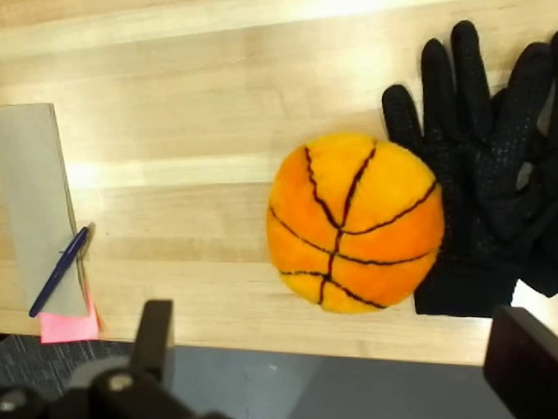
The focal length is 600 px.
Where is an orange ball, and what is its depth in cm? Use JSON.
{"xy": [355, 222], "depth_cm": 41.1}
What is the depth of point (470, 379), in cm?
157.0
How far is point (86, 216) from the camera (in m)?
0.611
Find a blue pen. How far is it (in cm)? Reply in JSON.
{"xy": [74, 247], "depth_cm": 61.4}
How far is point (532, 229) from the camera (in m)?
0.441
